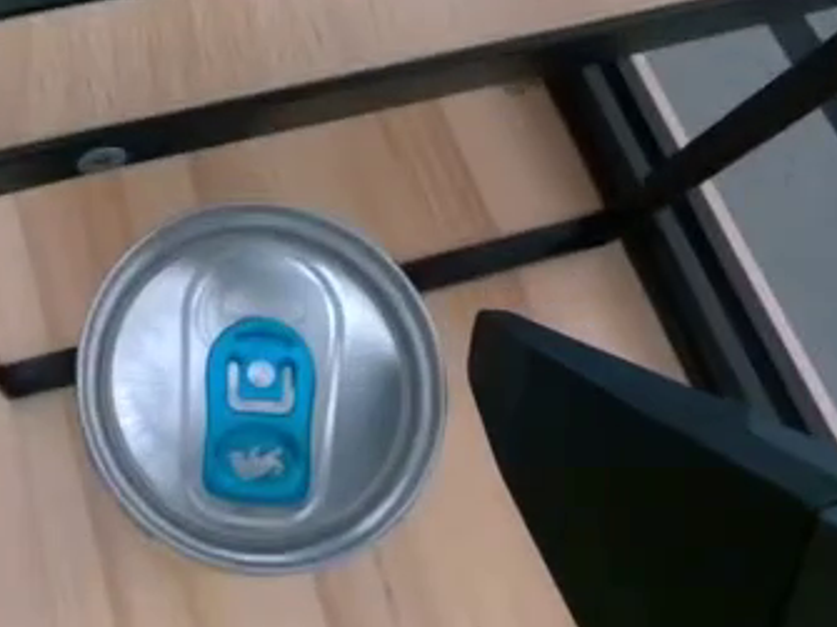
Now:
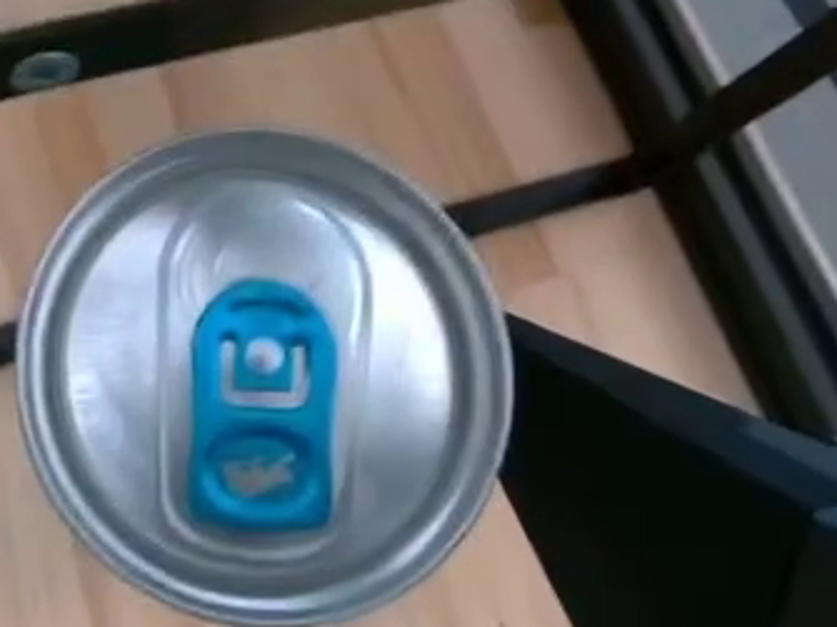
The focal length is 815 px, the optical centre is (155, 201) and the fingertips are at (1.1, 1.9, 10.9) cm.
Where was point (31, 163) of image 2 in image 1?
[68, 223]
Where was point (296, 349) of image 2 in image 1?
[285, 369]
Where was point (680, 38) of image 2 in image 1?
[647, 114]
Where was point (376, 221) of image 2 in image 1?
[349, 273]
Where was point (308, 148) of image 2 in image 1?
[297, 218]
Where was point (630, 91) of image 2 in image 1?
[601, 157]
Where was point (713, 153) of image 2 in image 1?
[671, 209]
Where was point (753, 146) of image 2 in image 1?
[708, 202]
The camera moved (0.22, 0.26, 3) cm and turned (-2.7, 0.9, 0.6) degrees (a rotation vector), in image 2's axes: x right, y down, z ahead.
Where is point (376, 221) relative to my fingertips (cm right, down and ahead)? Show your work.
Same point in image 1: (349, 273)
Lens distortion: small
With the camera's turn undone = (349, 273) rotated by (2.7, -0.9, -0.6) degrees = (336, 232)
Disparity in x = 336 - 376 = -40 px
Pixels from centre = 336 - 155 = 181 px
Depth = (focal length · move right - pixels from centre · move ahead) / disparity = (815 · 0.22 - 181 · 3) / (-40) = (179.3 - 543) / (-40) = -363.7 / (-40) = 9.1 cm
Right of the camera = (x - centre x) · depth / focal length = (376 - 155) · 9.1 / 815 = 2.5 cm
Down from the camera = (y - centre y) · depth / focal length = (221 - 201) · 9.1 / 815 = 0.2 cm
From the fingertips = (right, down, depth) - fingertips = (2.5, 0.2, 9.1) - (1.1, 1.9, 10.9) = (1.4, -1.7, -1.8) cm
Is that point where the fingertips would close? no
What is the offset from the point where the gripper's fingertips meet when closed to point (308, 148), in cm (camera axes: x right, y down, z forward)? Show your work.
Same point in image 1: (297, 218)
Lens distortion: small
With the camera's turn undone = (297, 218) rotated by (2.7, -0.9, -0.6) degrees = (284, 178)
Disparity in y = 178 - 148 = 30 px
Pixels from centre = 178 - 201 = -23 px
Depth = (focal length · move down - pixels from centre · move ahead) / disparity = (815 · 0.26 - (-23) · 3) / 30 = (211.9 - (-69)) / 30 = 280.9 / 30 = 9.4 cm
Right of the camera = (x - centre x) · depth / focal length = (308 - 155) · 9.4 / 815 = 1.8 cm
Down from the camera = (y - centre y) · depth / focal length = (148 - 201) · 9.4 / 815 = -0.6 cm
From the fingertips = (right, down, depth) - fingertips = (1.8, -0.6, 9.4) - (1.1, 1.9, 10.9) = (0.7, -2.5, -1.5) cm
Is that point where the fingertips would close? no
